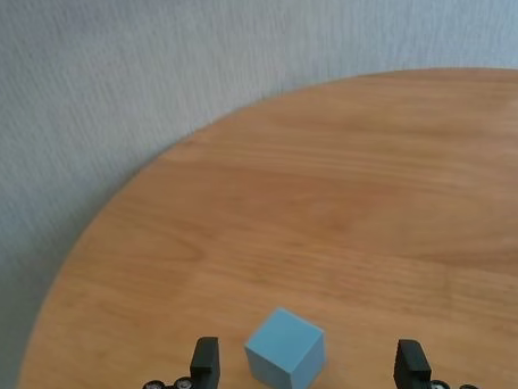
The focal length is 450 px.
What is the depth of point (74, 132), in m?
0.376
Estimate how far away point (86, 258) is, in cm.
33.5
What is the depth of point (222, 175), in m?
0.395
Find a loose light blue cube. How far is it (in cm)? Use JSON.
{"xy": [286, 352], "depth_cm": 22.3}
